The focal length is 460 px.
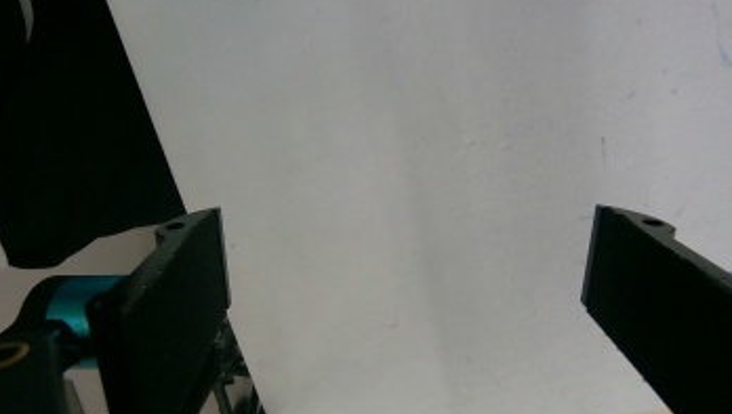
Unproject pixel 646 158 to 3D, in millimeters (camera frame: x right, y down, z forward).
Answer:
(155, -27, 254)

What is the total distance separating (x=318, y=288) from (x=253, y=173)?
0.080 m

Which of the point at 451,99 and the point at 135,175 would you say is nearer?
the point at 451,99

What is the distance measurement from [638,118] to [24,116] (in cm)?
39.8

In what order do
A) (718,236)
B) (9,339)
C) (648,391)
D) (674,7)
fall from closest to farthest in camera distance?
(9,339)
(674,7)
(718,236)
(648,391)

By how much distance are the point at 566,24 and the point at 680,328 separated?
0.203 metres

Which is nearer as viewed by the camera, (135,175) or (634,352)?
(634,352)

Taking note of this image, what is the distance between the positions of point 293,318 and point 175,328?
21.3cm

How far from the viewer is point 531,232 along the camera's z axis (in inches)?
10.51

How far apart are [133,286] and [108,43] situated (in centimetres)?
33.0

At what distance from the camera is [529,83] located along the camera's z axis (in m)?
0.244

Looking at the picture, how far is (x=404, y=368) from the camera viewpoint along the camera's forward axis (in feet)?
0.960

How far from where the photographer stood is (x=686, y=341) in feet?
0.246

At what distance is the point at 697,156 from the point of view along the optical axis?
25.3 cm

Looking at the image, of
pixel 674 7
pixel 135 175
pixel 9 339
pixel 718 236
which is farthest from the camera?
pixel 135 175

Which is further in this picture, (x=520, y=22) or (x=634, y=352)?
(x=520, y=22)

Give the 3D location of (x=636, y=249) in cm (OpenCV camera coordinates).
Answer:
(5.1, 0.8, 8.8)

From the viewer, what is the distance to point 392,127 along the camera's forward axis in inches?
9.89

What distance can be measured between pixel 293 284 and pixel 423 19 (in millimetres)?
167

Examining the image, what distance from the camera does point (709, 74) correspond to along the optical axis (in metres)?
0.241

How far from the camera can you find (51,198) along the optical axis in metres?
0.344

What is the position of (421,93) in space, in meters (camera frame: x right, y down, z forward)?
(0.030, -0.061, 0.246)

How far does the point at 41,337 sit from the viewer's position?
61mm
